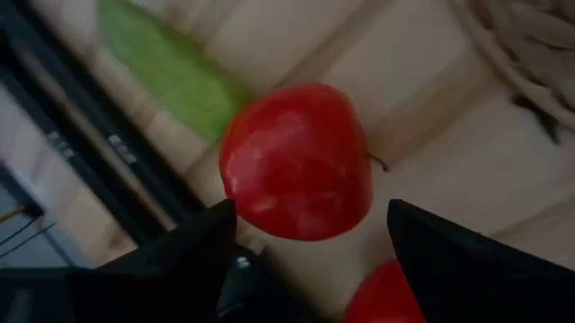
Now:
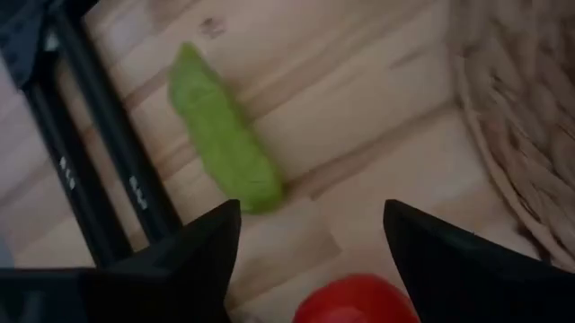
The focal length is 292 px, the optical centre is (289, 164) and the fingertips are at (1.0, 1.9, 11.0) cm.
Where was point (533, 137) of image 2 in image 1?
out of view
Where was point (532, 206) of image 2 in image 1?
[528, 67]
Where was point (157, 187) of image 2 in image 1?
[139, 138]
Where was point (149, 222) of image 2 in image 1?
[141, 174]
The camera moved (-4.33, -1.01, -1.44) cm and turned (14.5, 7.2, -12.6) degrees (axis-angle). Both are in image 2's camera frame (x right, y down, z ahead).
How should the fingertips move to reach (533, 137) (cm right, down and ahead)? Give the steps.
Match in image 1: out of view, so can't triangulate
Depth ≈ 16.8 cm
Right of the camera ≈ 14.2 cm
Down from the camera ≈ -1.6 cm
Offset = (right, down, depth) − fingertips = (14.2, -1.6, 16.8) − (1.0, 1.9, 11.0) = (13.2, -3.5, 5.8) cm
Between the fingers? no
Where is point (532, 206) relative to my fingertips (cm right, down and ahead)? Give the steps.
Match in image 1: (528, 67)
Lens distortion: small
Corrected for the turn = (528, 67) rotated by (-14.5, -7.2, 12.6) degrees = (473, 192)
Disparity in x = 473 − 532 = -59 px
Pixels from centre = 473 − 289 = 184 px
Depth = (focal length × move right − pixels from centre × move ahead) ÷ disparity = (292 × (-4.33) − 184 × (-1.44)) ÷ (-59) = (-1264.36 − (-264.96)) ÷ (-59) = -999.4 ÷ (-59) = 16.9 cm
Right of the camera ≈ 14.3 cm
Down from the camera ≈ 2.5 cm
Offset = (right, down, depth) − fingertips = (14.3, 2.5, 16.9) − (1.0, 1.9, 11.0) = (13.3, 0.6, 5.9) cm
Between the fingers? no
